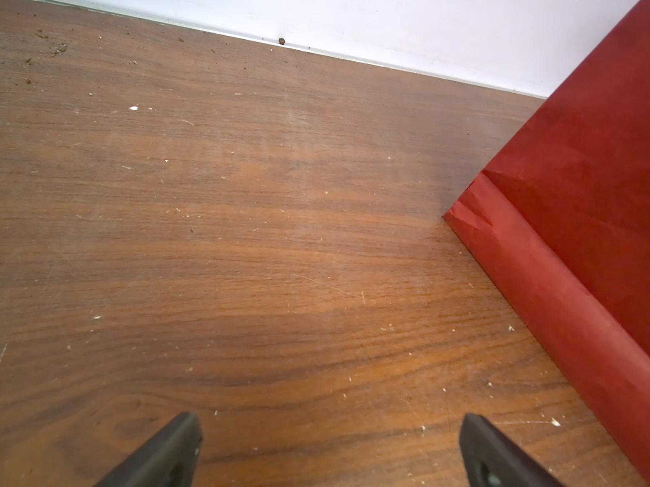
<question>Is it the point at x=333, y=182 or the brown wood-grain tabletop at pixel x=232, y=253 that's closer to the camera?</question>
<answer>the brown wood-grain tabletop at pixel x=232, y=253</answer>
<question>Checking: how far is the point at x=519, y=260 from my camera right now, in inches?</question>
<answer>approx. 7.9 in</answer>
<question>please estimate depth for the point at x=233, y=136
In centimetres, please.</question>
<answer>approx. 24.4 cm</answer>
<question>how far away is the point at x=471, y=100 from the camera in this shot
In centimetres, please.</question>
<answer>approx. 38.6 cm</answer>
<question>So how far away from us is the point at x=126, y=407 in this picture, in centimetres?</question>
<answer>approx. 13.5 cm</answer>
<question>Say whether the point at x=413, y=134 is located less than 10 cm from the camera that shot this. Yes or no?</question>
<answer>no</answer>
